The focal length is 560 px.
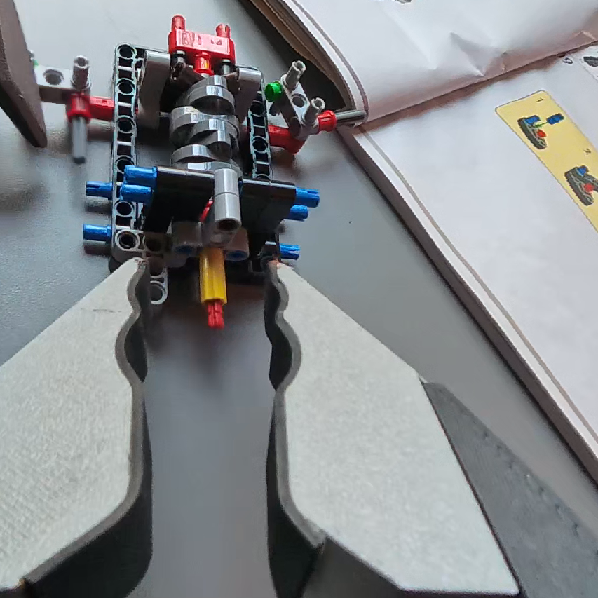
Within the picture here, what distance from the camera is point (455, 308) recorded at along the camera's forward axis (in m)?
0.222

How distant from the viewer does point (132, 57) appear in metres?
0.197

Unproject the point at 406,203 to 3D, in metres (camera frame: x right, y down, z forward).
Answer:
(0.038, -0.036, 0.227)

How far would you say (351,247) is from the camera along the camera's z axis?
21.5cm

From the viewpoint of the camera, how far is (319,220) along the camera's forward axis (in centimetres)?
21.4

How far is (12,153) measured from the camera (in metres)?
0.174

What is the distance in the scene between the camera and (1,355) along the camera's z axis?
14.6cm

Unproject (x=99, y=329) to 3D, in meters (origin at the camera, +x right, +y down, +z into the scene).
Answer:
(-0.038, 0.006, 0.102)

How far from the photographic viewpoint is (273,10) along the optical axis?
0.237 metres

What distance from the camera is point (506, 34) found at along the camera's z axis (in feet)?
0.931
